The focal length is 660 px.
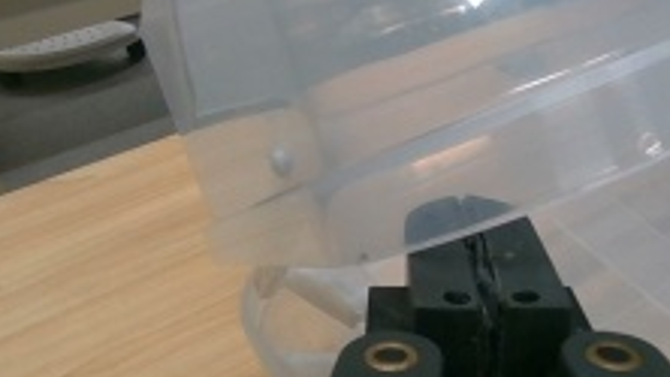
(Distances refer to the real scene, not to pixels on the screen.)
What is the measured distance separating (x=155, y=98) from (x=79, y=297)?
1466 mm

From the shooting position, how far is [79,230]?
1.409 ft

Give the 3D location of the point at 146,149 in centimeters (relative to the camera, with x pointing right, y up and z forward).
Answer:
(-13.6, 2.8, 49.5)

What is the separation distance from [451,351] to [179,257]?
13.33 inches

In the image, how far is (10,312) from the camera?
14.91 inches

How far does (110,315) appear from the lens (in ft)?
1.212

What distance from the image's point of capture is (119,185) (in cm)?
46.2

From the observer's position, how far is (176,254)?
402 mm

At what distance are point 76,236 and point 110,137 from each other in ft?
4.249

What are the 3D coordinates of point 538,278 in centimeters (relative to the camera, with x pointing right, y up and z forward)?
(2.6, -1.2, 8.3)

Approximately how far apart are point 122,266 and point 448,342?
0.349 m

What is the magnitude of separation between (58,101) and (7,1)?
1.780ft

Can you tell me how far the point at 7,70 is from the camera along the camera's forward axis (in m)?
1.847

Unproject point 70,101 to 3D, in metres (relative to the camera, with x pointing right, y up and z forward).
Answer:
(-0.690, 0.229, 1.801)

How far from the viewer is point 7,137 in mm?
1695

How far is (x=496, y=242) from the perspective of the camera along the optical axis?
93 millimetres

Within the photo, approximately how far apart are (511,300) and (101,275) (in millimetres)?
355

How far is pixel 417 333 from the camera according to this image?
81 millimetres
